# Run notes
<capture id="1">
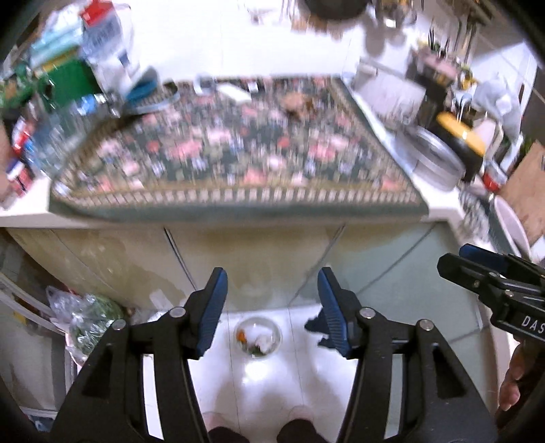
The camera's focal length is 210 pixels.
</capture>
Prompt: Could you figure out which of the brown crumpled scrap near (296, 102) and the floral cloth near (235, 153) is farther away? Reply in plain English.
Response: Out of the brown crumpled scrap near (296, 102) and the floral cloth near (235, 153), the one further from the camera is the brown crumpled scrap.

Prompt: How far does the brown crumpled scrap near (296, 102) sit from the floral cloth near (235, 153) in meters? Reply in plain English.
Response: The floral cloth near (235, 153) and the brown crumpled scrap near (296, 102) are 0.224 m apart.

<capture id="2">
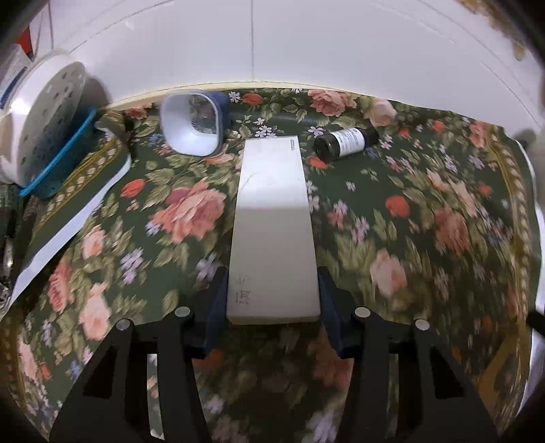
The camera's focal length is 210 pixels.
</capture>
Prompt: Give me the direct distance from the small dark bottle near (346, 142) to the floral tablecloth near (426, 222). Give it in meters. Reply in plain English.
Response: The real-world distance between the small dark bottle near (346, 142) and the floral tablecloth near (426, 222) is approximately 0.106 m.

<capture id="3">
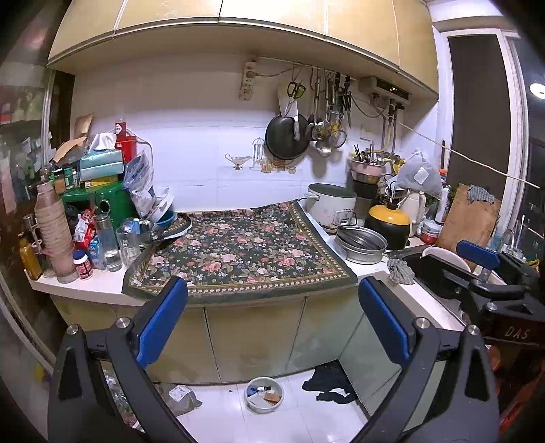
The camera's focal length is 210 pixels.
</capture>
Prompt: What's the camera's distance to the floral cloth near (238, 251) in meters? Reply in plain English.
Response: The camera is separated from the floral cloth near (238, 251) by 0.745 m.

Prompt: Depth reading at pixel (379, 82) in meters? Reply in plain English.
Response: Along the camera's viewing axis, pixel (379, 82) is 0.812 m out.

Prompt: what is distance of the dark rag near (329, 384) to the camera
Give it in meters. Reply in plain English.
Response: The dark rag near (329, 384) has a depth from the camera of 0.853 m.

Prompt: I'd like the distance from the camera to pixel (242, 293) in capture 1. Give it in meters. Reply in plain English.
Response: The picture puts pixel (242, 293) in capture 1 at a depth of 0.637 m.

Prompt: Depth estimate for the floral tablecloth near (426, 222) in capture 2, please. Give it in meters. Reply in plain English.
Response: The distance from the camera to the floral tablecloth near (426, 222) in capture 2 is 0.156 m.

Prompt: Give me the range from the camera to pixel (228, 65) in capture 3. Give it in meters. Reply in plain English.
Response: From where the picture was taken, pixel (228, 65) in capture 3 is about 0.742 m away.

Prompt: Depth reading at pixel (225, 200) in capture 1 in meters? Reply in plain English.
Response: The camera sees pixel (225, 200) in capture 1 at a depth of 0.276 m.

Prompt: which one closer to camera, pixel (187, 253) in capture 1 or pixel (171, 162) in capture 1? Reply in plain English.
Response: Between pixel (187, 253) in capture 1 and pixel (171, 162) in capture 1, the one more in the foreground is pixel (171, 162) in capture 1.

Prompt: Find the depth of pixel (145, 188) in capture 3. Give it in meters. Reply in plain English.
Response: Pixel (145, 188) in capture 3 appears at a camera distance of 0.743 m.

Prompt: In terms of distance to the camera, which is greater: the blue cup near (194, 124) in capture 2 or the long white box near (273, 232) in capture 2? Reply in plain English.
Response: Between the blue cup near (194, 124) in capture 2 and the long white box near (273, 232) in capture 2, the one lying at greater depth is the blue cup.

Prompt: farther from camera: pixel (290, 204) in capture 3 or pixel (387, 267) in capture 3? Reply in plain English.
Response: Of pixel (290, 204) in capture 3 and pixel (387, 267) in capture 3, the one sitting further away is pixel (290, 204) in capture 3.

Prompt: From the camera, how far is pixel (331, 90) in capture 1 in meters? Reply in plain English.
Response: Pixel (331, 90) in capture 1 appears at a camera distance of 0.561 m.

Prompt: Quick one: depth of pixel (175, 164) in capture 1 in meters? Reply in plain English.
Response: From the look of it, pixel (175, 164) in capture 1 is 0.309 m from the camera.

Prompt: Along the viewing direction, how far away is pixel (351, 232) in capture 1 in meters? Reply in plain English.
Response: The distance between the lens and pixel (351, 232) in capture 1 is 0.401 m.

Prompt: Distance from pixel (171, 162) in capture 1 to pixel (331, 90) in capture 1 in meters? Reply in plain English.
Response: Between pixel (331, 90) in capture 1 and pixel (171, 162) in capture 1, the distance is 0.542 m.

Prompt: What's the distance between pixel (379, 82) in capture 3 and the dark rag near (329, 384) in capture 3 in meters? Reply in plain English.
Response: The real-world distance between pixel (379, 82) in capture 3 and the dark rag near (329, 384) in capture 3 is approximately 1.632 m.

